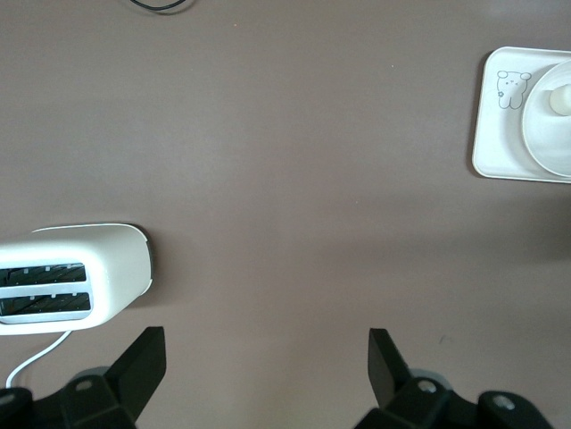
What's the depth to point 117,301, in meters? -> 0.50 m.
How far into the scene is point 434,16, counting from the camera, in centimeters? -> 59 cm.
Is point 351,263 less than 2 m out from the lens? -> Yes.
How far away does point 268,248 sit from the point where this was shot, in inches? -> 25 in.
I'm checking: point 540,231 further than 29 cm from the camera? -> Yes.
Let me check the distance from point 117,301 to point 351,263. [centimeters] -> 39 cm.
